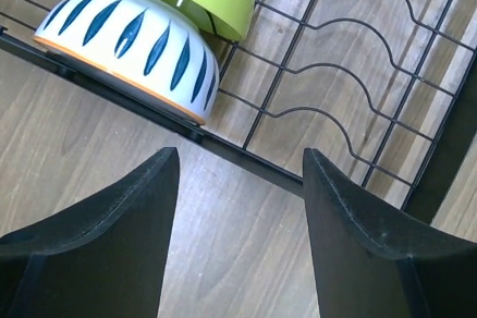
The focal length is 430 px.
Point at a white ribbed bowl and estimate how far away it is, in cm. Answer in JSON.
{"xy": [130, 50], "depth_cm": 21.2}
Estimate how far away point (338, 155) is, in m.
0.331
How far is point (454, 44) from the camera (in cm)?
32.6
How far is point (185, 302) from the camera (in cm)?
33.5
